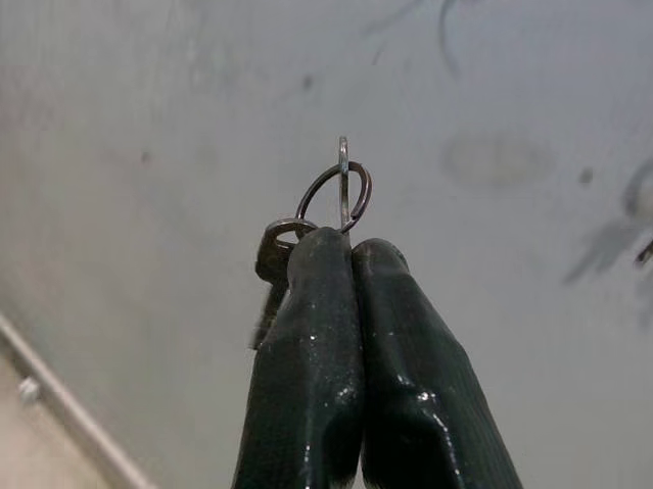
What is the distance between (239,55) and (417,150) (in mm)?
208

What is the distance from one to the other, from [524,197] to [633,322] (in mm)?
113

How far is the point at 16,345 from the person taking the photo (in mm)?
895

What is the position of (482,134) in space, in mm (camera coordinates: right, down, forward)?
(117, -83, 310)

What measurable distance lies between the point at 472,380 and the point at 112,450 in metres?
0.920

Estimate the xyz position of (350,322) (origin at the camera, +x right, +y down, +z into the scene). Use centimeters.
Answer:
(0.4, 1.2, 6.7)

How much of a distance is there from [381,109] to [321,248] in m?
0.287

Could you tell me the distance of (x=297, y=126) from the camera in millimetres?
391

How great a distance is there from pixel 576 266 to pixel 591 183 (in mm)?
60

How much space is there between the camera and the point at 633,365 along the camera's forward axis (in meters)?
0.294

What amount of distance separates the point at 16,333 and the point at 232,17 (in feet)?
2.859

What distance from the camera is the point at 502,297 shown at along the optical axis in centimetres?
32.9

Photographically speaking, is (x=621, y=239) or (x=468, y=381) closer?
(x=468, y=381)

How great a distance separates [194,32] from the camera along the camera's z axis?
43.2 centimetres

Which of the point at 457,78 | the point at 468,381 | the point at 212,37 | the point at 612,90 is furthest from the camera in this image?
the point at 212,37

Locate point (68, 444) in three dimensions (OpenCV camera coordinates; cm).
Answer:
(-51.2, 39.8, 82.2)

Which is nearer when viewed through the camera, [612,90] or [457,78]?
[612,90]

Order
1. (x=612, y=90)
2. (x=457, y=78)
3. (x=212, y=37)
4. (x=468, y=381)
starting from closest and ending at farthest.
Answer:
(x=468, y=381)
(x=612, y=90)
(x=457, y=78)
(x=212, y=37)

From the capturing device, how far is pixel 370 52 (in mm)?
339

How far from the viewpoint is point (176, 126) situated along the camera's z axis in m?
0.477

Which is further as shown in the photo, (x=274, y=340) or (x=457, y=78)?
(x=457, y=78)

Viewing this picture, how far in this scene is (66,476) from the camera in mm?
788

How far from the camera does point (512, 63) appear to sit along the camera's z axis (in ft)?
0.948
